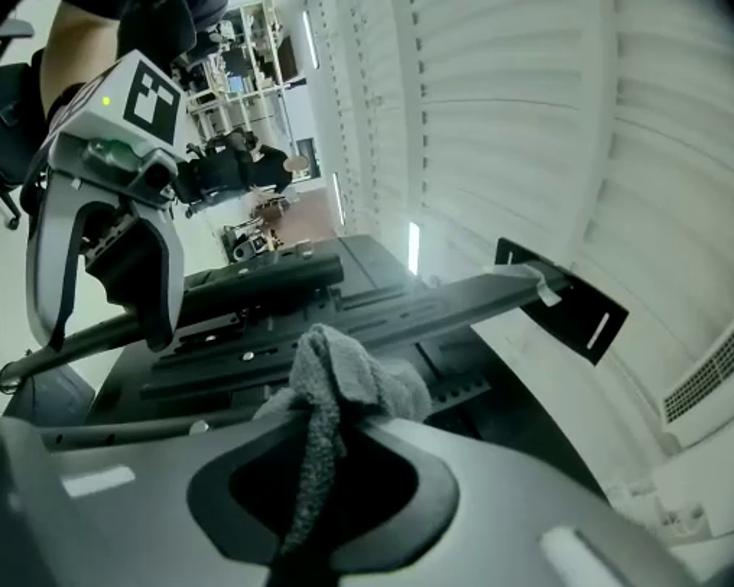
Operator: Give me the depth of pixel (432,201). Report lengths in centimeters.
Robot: 230.7 cm
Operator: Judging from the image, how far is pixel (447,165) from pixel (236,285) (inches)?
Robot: 87.9 in
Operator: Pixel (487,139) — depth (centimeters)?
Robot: 136.0 cm
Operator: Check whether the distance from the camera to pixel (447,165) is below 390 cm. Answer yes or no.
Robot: Yes
